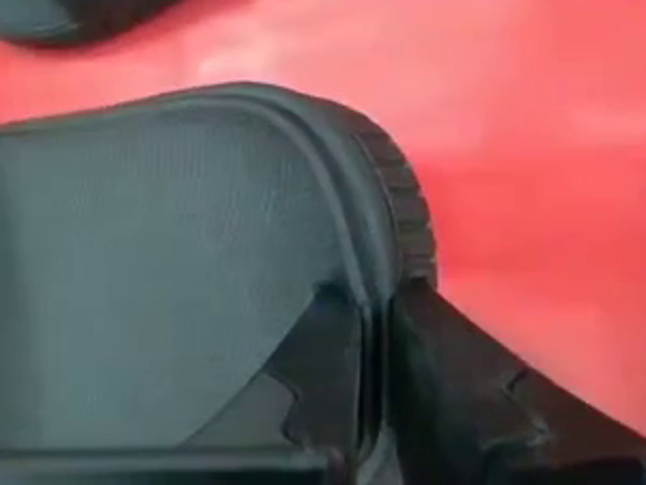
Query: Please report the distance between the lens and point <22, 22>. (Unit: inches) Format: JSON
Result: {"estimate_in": 10.8}
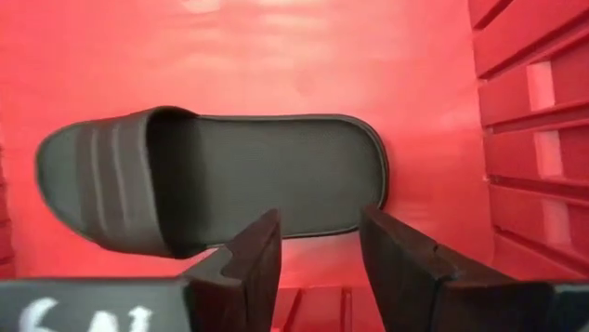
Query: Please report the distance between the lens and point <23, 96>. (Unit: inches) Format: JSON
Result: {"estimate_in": 10.0}
